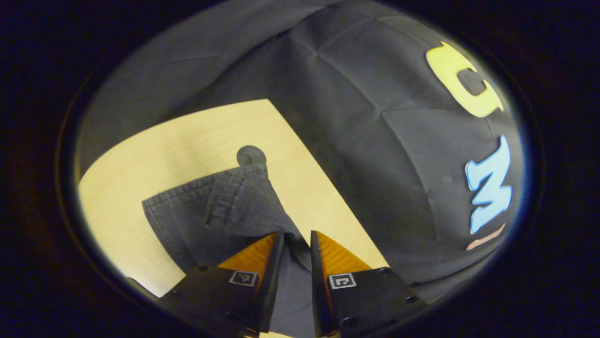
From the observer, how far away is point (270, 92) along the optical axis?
65.4 centimetres

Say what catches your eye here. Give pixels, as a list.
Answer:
- jeans (220, 211)
- table (154, 145)

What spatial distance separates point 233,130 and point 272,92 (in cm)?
49.4

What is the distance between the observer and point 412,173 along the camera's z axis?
398mm

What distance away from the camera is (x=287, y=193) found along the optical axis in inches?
12.25

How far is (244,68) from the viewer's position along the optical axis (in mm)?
623

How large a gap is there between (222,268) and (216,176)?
0.629 ft

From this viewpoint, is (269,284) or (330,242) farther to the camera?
(330,242)

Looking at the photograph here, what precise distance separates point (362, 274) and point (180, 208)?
9.50 inches

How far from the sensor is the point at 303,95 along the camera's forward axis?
55.0 centimetres

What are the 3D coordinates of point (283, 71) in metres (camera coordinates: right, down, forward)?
(-0.075, -0.533, 0.549)

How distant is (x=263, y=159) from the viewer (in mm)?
309

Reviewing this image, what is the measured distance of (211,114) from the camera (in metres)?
0.276

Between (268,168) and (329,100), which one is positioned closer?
(268,168)

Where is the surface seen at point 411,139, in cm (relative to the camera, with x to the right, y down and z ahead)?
(35.3, -11.9, 36.6)

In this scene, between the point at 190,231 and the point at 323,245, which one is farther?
the point at 190,231

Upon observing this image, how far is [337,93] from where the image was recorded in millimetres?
463

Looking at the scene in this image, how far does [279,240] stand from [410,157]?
0.479m
